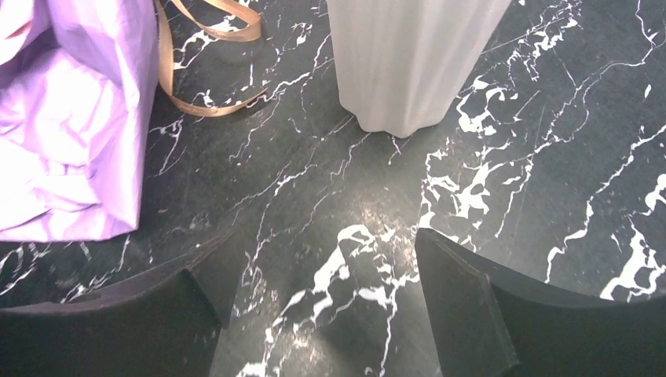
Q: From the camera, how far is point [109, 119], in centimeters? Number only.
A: 21.4
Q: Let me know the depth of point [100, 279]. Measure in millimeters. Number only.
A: 222
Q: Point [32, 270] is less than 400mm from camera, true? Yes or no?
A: yes
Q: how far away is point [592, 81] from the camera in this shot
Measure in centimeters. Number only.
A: 22.8
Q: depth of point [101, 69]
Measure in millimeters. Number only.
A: 213
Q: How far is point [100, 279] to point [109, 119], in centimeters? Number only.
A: 10.4
